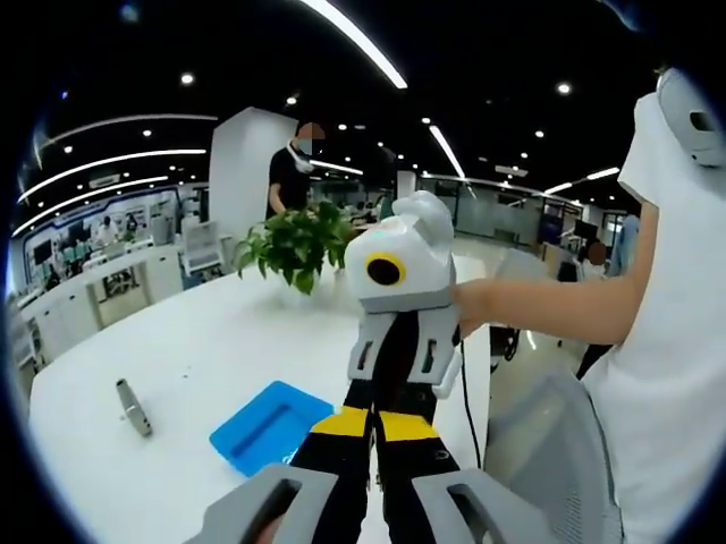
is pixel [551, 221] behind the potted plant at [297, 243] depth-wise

yes

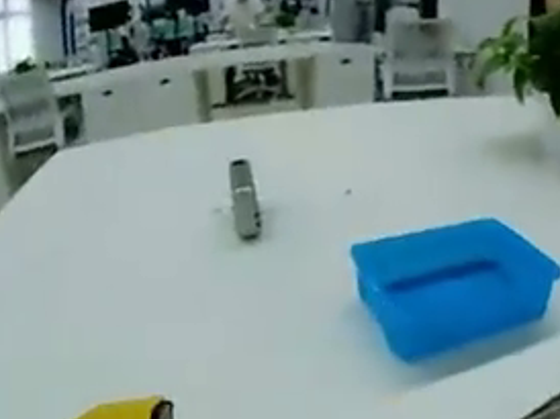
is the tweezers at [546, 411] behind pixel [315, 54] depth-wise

no

